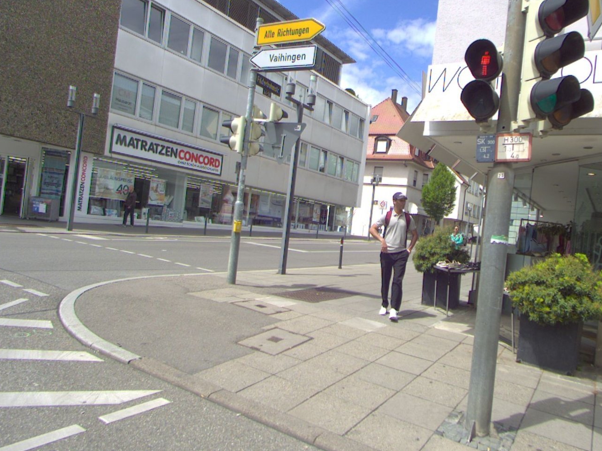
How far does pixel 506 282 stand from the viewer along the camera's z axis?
128 inches

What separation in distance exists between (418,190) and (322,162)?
58.0ft

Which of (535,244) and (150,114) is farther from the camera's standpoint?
(150,114)

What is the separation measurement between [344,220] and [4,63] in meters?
24.5

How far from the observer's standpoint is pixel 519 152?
3229 millimetres

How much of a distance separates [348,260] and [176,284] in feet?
32.6

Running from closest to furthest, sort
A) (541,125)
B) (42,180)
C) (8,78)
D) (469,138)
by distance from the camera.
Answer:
(541,125), (469,138), (8,78), (42,180)

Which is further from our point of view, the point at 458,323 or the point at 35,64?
the point at 35,64

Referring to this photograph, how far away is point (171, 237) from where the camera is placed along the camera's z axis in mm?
18851

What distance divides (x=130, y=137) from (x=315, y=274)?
1259 centimetres

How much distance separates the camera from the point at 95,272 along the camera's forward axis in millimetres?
8635

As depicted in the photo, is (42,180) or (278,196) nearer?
(42,180)

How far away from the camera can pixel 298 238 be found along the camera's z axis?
27.0 m

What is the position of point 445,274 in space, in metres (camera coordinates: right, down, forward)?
(2.49, 0.81, 7.77)

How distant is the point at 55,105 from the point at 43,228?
4581 mm

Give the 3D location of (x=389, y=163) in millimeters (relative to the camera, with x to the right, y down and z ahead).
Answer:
(8952, -5987, 45786)

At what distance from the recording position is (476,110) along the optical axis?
331 centimetres

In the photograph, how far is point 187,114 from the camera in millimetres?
22847

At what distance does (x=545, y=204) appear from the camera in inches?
480

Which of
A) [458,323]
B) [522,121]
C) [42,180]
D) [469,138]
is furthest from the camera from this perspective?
[42,180]

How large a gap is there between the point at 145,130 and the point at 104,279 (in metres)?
14.2

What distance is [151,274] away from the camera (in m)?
9.21

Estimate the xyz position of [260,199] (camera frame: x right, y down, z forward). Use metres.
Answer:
(-2.52, -1.61, 29.61)
